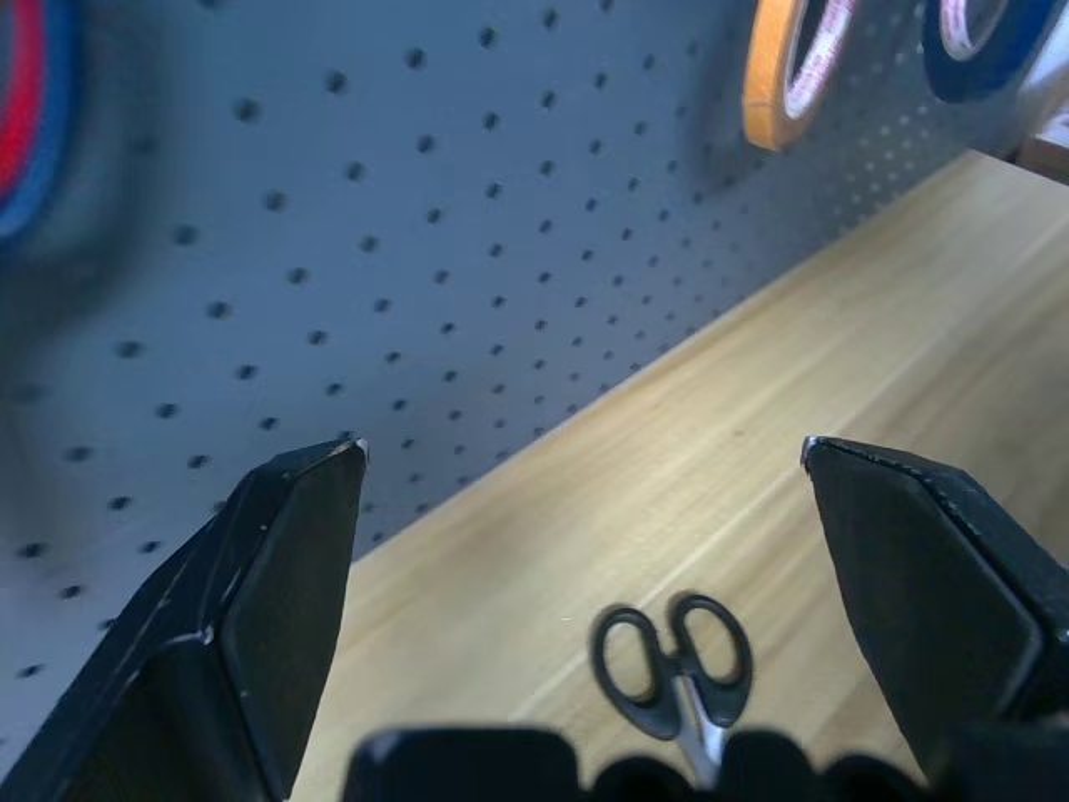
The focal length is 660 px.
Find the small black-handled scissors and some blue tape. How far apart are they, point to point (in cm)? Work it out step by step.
Small black-handled scissors: pixel (719, 700), depth ≈ 25.4 cm
Blue tape: pixel (60, 99), depth ≈ 12.5 cm
Gap across the image ≈ 23.8 cm
Depth gap = 25.4 − 12.5 = 12.9 cm
Total distance = √(gap across the image² + depth gap²) = √(23.8² + 12.9²) = 27.1 cm
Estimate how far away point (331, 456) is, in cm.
9.3
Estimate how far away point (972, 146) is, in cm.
54.6
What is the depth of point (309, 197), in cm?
18.2
